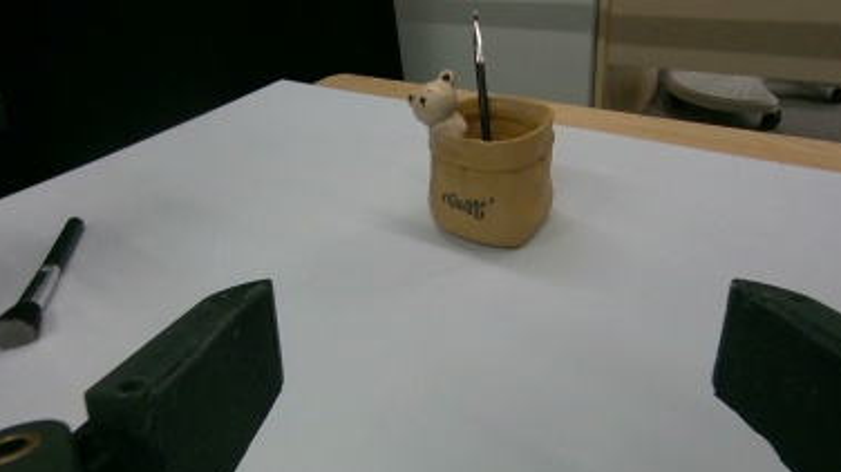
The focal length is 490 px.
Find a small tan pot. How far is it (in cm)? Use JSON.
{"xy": [490, 184], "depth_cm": 28.9}
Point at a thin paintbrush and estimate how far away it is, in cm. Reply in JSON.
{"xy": [479, 41], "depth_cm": 32.6}
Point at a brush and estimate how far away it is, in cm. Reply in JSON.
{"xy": [10, 329], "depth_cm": 29.5}
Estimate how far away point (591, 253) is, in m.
0.307
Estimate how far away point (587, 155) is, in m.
0.408
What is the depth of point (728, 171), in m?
0.364
